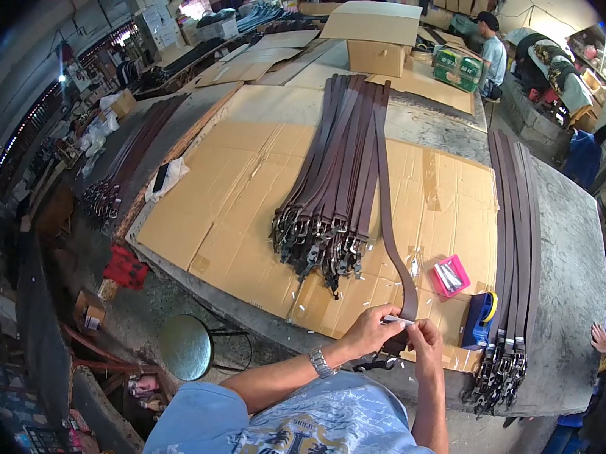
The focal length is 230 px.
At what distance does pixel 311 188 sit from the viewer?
2.502ft

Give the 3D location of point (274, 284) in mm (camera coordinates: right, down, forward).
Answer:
(-86, 170, 671)

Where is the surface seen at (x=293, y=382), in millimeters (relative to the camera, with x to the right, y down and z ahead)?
(-17, 251, 315)

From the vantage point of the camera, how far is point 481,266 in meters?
0.55

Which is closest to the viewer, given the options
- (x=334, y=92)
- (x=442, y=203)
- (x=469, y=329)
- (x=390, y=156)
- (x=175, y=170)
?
(x=469, y=329)

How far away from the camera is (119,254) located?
91.0 cm

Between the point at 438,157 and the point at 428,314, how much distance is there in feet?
1.98

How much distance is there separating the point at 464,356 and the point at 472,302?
0.524 ft

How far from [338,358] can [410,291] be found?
196 millimetres

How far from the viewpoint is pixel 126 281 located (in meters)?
0.96

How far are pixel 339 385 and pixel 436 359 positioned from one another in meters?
0.18

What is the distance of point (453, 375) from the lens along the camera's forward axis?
43.3 cm

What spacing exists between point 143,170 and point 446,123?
1.58 meters

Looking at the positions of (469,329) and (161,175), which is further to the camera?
(161,175)

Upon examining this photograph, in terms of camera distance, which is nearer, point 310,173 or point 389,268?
point 389,268

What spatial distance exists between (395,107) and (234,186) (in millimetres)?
851

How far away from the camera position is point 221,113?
114.2cm

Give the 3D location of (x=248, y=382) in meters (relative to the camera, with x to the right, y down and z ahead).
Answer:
(-0.088, 0.247, 0.305)

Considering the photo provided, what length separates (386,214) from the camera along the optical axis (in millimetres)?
700

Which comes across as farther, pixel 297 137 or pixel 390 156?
pixel 297 137

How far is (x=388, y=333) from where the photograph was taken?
34.0 centimetres

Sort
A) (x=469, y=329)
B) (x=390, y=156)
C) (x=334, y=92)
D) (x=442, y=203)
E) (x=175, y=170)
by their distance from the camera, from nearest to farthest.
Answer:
(x=469, y=329) → (x=442, y=203) → (x=390, y=156) → (x=175, y=170) → (x=334, y=92)

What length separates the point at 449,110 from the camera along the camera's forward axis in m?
0.92
